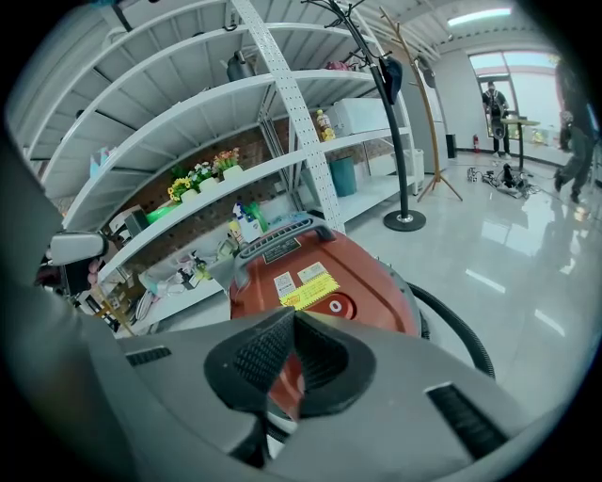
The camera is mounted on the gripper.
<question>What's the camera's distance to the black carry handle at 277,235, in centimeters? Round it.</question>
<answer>Approx. 18 cm</answer>
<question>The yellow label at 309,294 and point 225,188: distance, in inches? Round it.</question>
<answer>Approx. 24 in</answer>
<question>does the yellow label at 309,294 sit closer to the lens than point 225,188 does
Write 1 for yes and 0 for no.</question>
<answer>1</answer>
